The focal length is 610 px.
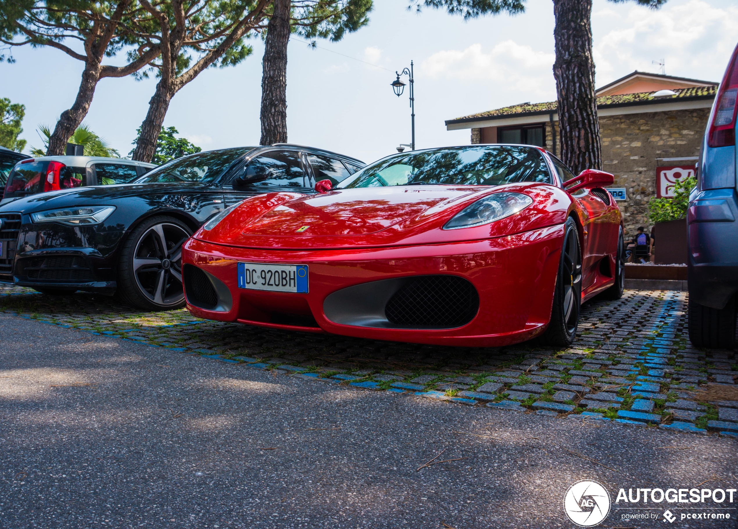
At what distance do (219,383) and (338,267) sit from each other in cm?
70

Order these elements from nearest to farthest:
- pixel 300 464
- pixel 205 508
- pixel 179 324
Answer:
pixel 205 508 < pixel 300 464 < pixel 179 324

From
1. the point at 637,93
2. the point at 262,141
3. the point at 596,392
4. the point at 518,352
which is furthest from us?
the point at 637,93

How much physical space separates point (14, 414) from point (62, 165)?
17.7 feet

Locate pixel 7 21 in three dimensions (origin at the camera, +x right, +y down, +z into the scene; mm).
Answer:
(-8905, -5984, 14922)

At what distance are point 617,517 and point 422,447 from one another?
1.95 ft

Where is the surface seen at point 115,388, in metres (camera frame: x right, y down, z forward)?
(-1.02, 0.50, 2.44)

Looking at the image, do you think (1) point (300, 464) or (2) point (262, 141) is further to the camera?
(2) point (262, 141)

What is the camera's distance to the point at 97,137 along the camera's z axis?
2062cm

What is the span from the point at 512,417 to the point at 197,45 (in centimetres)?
1616

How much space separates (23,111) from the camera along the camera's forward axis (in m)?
51.6

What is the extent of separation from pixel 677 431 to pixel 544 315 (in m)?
0.90

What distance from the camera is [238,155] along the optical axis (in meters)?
5.23

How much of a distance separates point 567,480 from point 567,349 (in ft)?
5.53

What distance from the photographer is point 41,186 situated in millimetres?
6672

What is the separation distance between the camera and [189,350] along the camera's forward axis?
317cm

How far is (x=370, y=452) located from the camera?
1817 mm

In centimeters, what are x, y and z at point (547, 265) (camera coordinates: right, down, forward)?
(82, 1, 278)

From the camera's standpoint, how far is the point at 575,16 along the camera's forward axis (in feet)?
24.6

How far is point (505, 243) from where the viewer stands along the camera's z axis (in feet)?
8.59

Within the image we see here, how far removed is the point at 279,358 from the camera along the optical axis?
2.98 metres

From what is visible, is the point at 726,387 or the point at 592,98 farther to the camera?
the point at 592,98

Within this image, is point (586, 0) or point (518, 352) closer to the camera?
point (518, 352)
